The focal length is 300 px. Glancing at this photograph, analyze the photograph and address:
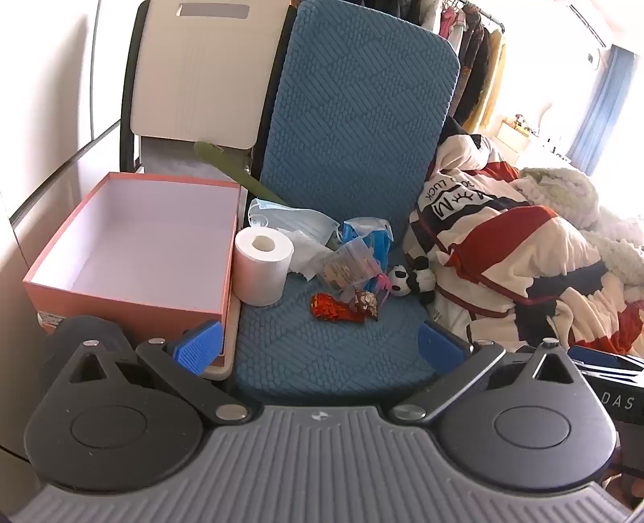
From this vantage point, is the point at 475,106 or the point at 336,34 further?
the point at 475,106

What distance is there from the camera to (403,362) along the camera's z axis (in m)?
0.504

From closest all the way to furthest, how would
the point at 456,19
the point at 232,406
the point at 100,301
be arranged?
the point at 232,406 → the point at 100,301 → the point at 456,19

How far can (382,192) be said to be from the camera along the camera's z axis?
2.203ft

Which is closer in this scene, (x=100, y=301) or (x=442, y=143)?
(x=100, y=301)

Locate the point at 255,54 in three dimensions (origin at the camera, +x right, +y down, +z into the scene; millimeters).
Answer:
(-129, -383, 478)

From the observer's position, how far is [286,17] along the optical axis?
0.438 m

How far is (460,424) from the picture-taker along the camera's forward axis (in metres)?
0.054

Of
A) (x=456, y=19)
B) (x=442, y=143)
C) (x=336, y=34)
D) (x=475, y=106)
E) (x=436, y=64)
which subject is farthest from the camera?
(x=475, y=106)

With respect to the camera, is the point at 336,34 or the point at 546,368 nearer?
the point at 546,368

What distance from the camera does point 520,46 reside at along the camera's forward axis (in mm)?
1738

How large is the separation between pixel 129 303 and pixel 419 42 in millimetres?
668

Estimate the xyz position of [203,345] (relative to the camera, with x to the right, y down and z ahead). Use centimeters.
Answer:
(-4.9, 3.7, 11.5)

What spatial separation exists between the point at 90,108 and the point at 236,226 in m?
0.537

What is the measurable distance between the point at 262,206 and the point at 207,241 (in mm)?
170

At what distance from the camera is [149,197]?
0.567 m

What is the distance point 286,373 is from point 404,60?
2.004 feet

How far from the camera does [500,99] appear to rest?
2.038 meters

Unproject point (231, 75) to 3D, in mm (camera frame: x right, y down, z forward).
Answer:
(-179, -350, 499)

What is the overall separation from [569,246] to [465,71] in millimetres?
1457

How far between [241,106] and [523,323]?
649mm

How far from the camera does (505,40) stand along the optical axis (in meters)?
1.315

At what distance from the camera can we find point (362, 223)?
573mm
